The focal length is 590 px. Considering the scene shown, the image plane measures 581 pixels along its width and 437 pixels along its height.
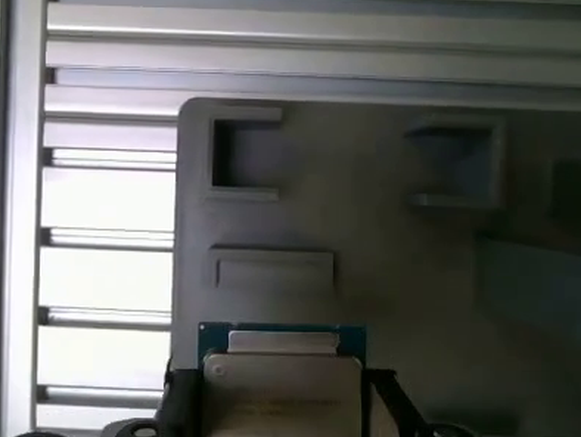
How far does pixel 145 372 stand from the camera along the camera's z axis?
0.941 ft

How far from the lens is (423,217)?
0.937ft

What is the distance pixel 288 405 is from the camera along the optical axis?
0.512 ft

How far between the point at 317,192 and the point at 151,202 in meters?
0.081

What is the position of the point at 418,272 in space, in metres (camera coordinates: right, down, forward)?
(0.061, 0.026, 0.287)

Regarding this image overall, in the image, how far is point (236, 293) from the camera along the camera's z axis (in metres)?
0.279

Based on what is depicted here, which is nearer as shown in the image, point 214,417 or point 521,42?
point 214,417

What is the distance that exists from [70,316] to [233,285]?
0.281 ft

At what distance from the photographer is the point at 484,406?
0.963 feet

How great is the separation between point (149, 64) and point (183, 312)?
0.400ft

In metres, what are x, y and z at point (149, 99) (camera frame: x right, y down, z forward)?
(-0.069, -0.058, 0.280)

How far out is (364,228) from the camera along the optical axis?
283 millimetres

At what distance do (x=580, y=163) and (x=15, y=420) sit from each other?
0.294m

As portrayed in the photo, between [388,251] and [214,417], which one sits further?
[388,251]

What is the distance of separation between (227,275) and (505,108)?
6.18 inches

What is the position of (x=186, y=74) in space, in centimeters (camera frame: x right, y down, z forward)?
(-5.1, -7.0, 28.1)

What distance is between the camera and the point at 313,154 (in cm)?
28.0

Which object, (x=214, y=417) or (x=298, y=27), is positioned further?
(x=298, y=27)

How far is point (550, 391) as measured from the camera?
0.971 feet

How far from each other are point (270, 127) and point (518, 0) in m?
0.136

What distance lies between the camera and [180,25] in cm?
27.9
